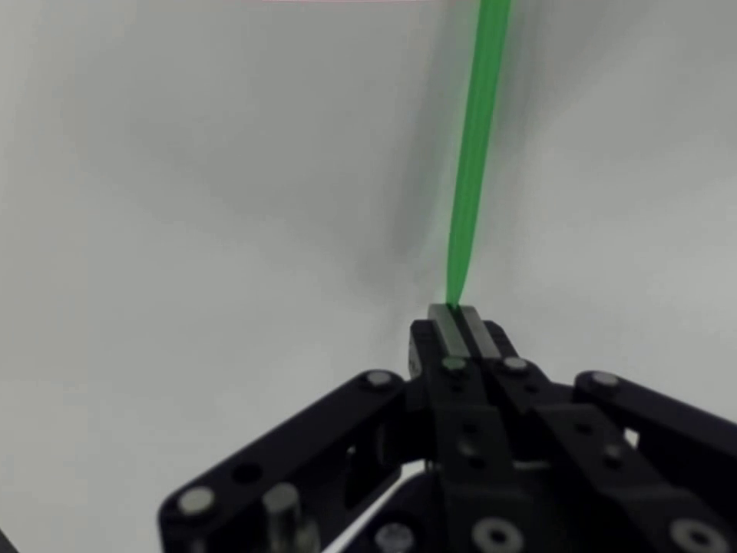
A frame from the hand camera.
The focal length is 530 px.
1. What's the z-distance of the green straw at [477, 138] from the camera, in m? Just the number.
0.153
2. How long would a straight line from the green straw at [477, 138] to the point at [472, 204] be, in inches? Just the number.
0.8
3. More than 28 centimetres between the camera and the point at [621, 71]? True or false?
False
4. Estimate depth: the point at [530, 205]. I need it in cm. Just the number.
16.7
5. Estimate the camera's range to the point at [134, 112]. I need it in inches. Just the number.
6.4
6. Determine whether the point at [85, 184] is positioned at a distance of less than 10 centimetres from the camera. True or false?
False
